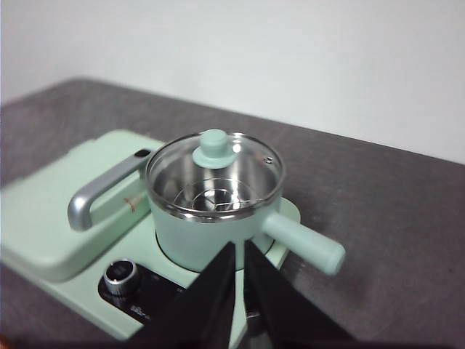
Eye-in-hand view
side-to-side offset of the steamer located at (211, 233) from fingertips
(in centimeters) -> left 2.7
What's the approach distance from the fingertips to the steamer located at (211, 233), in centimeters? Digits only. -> 17.9
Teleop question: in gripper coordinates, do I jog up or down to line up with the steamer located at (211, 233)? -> down
